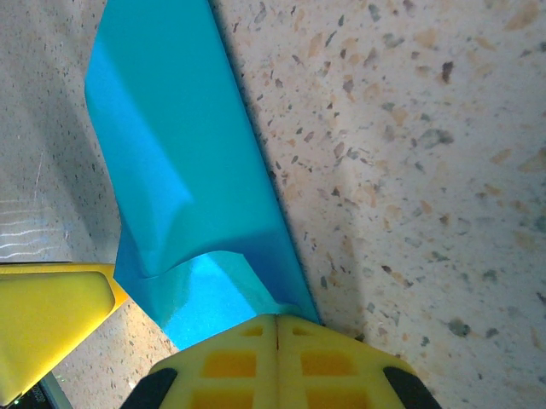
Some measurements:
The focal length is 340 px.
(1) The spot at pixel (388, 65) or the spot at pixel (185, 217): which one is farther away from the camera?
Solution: spot at pixel (185, 217)
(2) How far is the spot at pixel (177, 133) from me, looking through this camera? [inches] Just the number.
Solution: 4.4
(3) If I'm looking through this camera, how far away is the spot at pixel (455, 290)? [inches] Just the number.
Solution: 2.5
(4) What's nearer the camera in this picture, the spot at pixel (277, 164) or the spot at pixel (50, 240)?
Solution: spot at pixel (277, 164)
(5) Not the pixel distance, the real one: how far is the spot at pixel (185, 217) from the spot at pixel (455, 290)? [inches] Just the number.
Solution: 3.3
